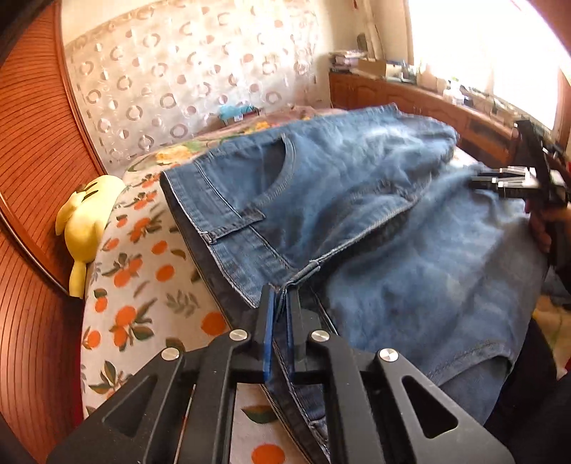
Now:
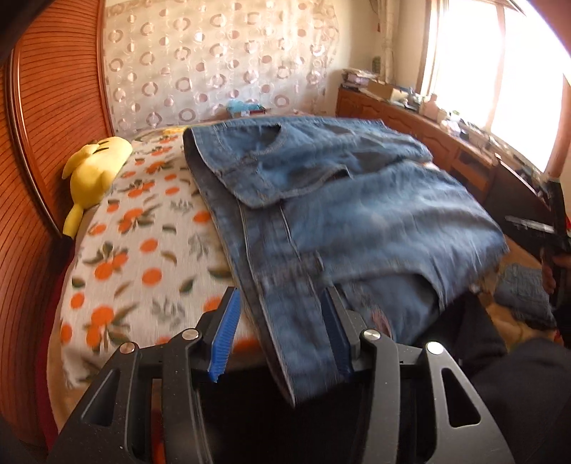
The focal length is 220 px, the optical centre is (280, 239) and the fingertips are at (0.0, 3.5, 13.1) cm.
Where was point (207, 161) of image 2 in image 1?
[192, 216]
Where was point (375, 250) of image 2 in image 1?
[452, 339]
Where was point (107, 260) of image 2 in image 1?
[114, 387]
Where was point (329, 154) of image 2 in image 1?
[359, 174]
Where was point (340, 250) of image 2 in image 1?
[415, 358]
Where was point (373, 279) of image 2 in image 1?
[450, 382]
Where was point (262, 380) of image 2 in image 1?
out of view
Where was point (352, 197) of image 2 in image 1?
[404, 245]
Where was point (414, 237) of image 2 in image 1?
[486, 295]
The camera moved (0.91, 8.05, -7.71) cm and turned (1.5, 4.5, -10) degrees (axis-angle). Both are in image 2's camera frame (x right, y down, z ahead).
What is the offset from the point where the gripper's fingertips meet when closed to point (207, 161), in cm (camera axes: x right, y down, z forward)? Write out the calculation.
Same point in image 1: (192, 216)
Lens distortion: too large to triangulate
Depth: about 28.1 cm
Right of the camera: about -10.1 cm
Down from the camera: about -10.9 cm
From the fingertips = (right, down, depth) - fingertips = (-10.1, -10.9, 28.1) - (0.0, 3.5, 13.1) = (-10.1, -14.4, 15.0) cm
Between the fingers? no
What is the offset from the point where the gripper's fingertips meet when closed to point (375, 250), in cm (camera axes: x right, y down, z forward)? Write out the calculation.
Same point in image 1: (452, 339)
Lens distortion: too large to triangulate
Depth: about 18.5 cm
Right of the camera: about 8.6 cm
Down from the camera: about 1.0 cm
From the fingertips = (right, down, depth) - fingertips = (8.6, 1.0, 18.5) - (0.0, 3.5, 13.1) = (8.6, -2.5, 5.4) cm
Between the fingers? no
